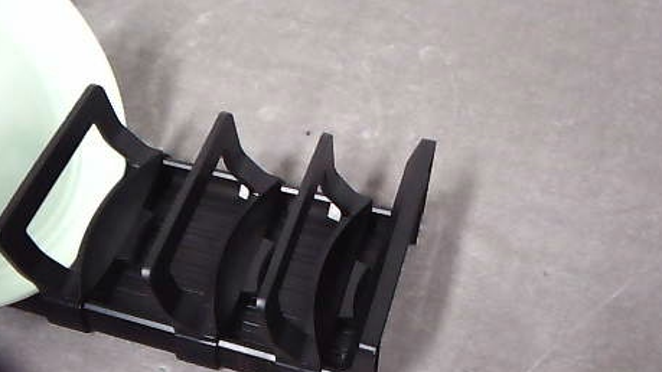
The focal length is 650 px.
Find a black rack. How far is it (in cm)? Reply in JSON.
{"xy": [230, 268], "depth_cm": 34.9}
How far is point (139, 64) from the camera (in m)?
0.468
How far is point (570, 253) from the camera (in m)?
0.369
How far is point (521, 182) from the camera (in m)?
0.397
